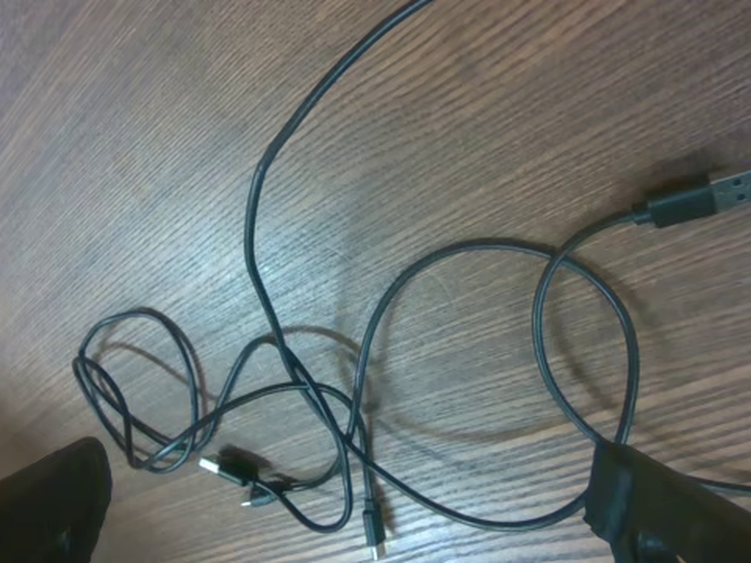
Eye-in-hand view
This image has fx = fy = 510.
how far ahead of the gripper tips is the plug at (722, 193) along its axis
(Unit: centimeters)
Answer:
7.2
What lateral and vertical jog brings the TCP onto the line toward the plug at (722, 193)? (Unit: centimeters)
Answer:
right 10.6 / up 3.4
